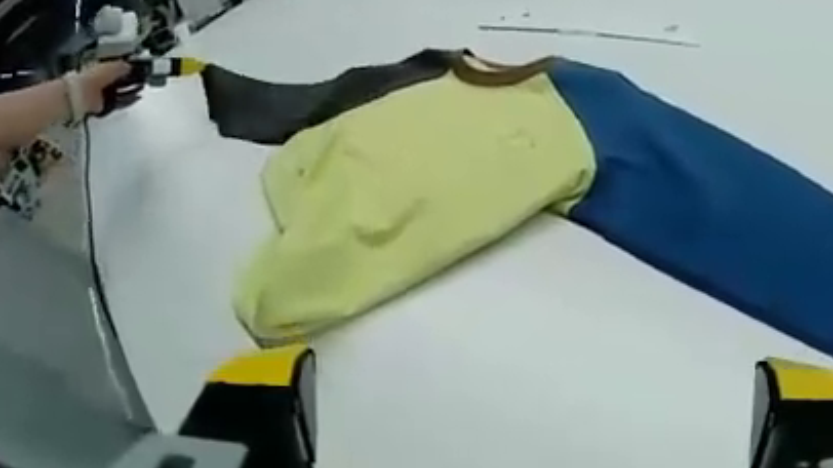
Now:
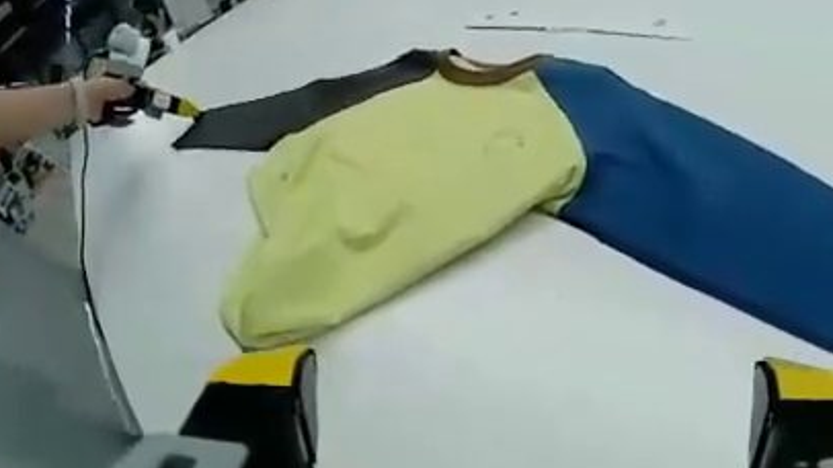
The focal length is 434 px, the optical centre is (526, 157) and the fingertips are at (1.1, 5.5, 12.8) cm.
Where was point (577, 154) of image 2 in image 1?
[588, 157]
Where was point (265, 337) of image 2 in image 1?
[279, 329]
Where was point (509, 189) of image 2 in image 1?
[521, 189]
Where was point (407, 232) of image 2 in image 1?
[421, 228]
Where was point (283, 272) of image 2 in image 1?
[297, 266]
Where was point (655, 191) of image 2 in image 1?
[663, 195]
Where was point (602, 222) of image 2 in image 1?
[610, 224]
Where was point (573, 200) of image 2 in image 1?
[583, 201]
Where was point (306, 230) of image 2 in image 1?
[321, 226]
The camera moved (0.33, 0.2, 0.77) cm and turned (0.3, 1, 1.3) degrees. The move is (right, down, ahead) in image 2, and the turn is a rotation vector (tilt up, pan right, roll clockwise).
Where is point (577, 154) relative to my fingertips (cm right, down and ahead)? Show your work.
Match in image 1: (588, 157)
Lens distortion: small
Corrected for the turn = (588, 157) rotated by (-0.3, -1, -1.3) degrees = (580, 158)
Disparity in y = 158 - 154 = 4 px, too small to triangulate
Depth ~ 28.6 cm
Right of the camera = (x - centre x) * depth / focal length = (577 - 526) * 28.6 / 434 = 3.4 cm
Down from the camera = (y - centre y) * depth / focal length = (154 - 157) * 28.6 / 434 = -0.2 cm
Offset = (right, down, depth) - fingertips = (3.4, -0.2, 28.6) - (1.1, 5.5, 12.8) = (2.3, -5.7, 15.8) cm
Between the fingers? no
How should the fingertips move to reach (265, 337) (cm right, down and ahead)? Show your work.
Match in image 1: (279, 329)
Lens distortion: too large to triangulate
Depth ~ 20.0 cm
Right of the camera ~ -14.9 cm
Down from the camera ~ 10.3 cm
Offset = (right, down, depth) - fingertips = (-14.9, 10.3, 20.0) - (1.1, 5.5, 12.8) = (-16.0, 4.8, 7.2) cm
Between the fingers? no
